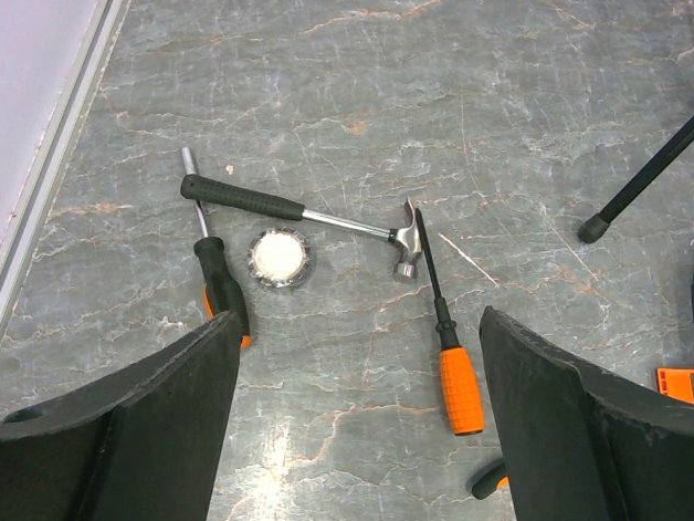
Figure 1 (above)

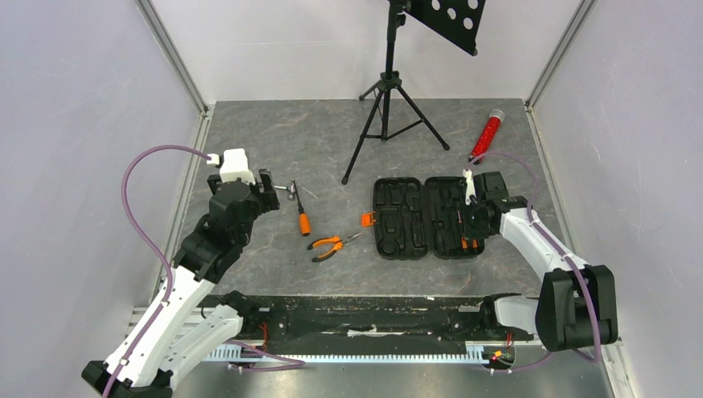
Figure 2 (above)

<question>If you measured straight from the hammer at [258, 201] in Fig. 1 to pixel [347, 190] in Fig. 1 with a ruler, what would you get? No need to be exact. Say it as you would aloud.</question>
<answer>eight centimetres</answer>
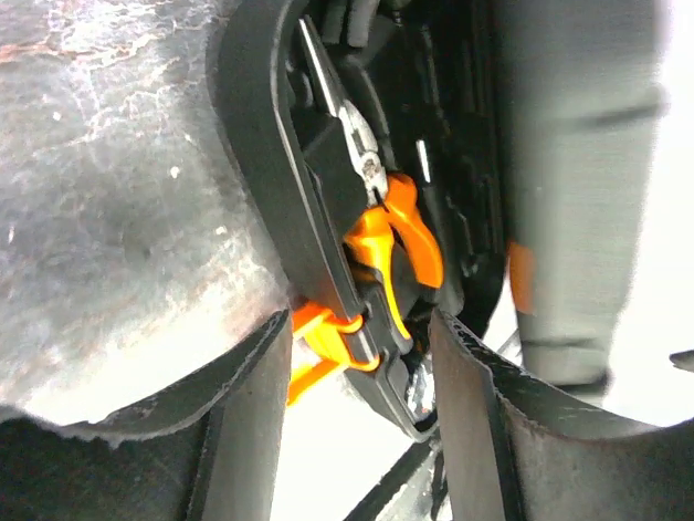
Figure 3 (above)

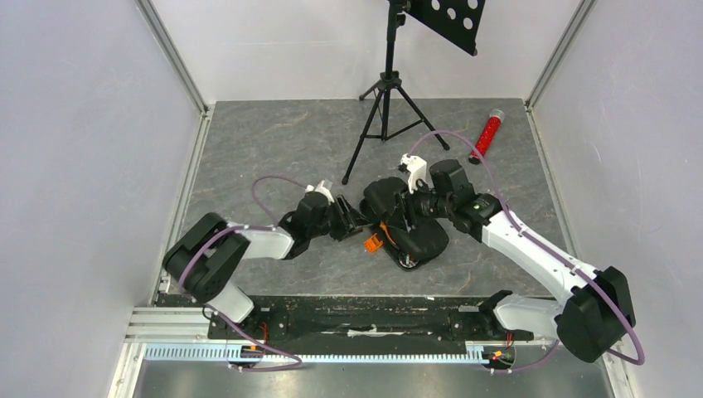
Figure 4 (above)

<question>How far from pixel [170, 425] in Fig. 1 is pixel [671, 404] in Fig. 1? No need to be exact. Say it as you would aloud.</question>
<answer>nine centimetres</answer>
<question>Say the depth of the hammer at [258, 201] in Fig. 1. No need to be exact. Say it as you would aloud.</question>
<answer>forty-one centimetres</answer>
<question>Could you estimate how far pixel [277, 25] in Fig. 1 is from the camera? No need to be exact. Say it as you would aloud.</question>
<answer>fifty-one centimetres</answer>
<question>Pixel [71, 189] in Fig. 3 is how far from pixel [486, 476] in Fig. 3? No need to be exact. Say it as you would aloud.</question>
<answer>eleven centimetres</answer>
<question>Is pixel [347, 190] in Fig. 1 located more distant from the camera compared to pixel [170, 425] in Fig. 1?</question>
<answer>yep</answer>
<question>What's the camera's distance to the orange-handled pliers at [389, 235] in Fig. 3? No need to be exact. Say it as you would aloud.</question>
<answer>seventeen centimetres</answer>
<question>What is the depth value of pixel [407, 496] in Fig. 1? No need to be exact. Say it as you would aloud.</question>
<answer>thirty-five centimetres</answer>
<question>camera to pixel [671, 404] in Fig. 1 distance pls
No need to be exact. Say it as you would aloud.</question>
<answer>eight centimetres</answer>
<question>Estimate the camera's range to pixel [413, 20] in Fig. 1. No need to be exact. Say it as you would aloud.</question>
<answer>fifty-one centimetres</answer>
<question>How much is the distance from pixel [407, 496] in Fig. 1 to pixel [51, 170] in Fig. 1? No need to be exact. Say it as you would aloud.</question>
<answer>forty-two centimetres</answer>
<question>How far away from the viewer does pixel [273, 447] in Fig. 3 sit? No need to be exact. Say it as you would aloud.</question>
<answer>eleven centimetres</answer>
